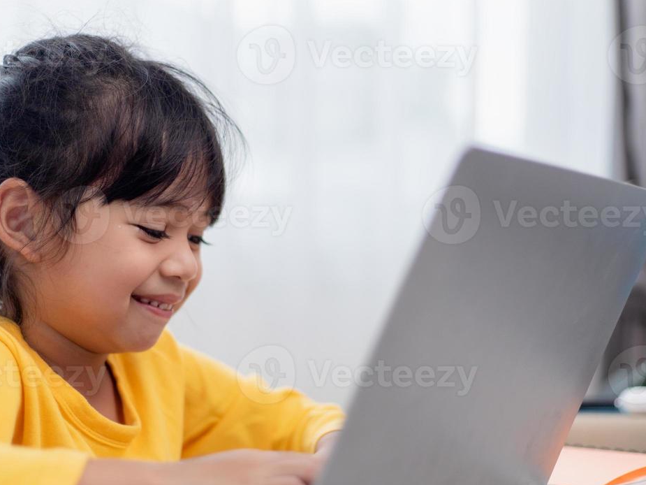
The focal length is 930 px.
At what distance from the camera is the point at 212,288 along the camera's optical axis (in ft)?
5.38

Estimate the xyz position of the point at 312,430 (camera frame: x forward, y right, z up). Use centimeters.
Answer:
(105, -1, -21)

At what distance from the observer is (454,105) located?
1.83 meters

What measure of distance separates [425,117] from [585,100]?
43cm

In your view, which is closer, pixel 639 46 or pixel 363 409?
pixel 363 409

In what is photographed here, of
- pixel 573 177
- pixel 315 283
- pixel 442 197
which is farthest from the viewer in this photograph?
pixel 315 283

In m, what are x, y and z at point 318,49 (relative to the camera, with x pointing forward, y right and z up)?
(1.73, -0.01, 0.36)

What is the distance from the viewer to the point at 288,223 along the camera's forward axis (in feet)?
5.53

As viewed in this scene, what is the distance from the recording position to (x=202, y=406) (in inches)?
44.4

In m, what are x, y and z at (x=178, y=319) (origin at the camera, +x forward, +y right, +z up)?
(1.61, -0.25, -0.13)

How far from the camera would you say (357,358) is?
69.2 inches

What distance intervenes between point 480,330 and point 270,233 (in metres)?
1.11

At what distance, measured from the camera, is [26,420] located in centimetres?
82

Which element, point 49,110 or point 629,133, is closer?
point 49,110

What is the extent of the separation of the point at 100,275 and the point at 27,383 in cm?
13

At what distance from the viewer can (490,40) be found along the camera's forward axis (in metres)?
1.91

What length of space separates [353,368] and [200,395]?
2.14 ft

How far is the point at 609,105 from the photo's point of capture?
202 centimetres

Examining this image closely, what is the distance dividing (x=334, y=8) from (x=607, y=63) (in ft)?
2.15

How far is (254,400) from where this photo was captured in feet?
3.73

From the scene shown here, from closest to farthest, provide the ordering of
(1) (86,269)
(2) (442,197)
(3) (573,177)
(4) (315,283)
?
(2) (442,197), (3) (573,177), (1) (86,269), (4) (315,283)

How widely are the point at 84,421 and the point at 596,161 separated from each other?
1.46 m

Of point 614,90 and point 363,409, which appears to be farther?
point 614,90
